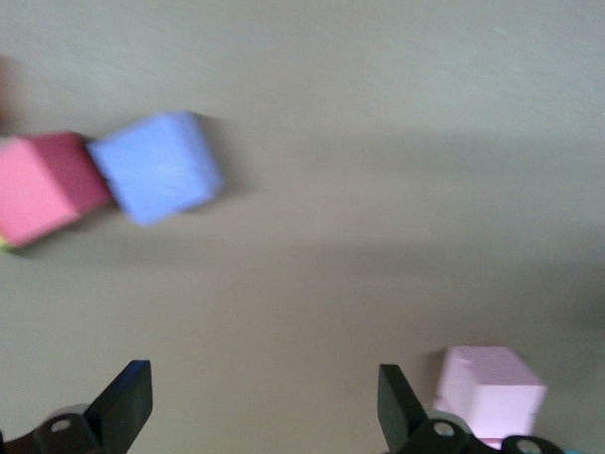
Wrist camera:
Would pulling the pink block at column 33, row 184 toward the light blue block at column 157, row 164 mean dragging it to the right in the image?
Yes.
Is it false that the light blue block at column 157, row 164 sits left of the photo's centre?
No.
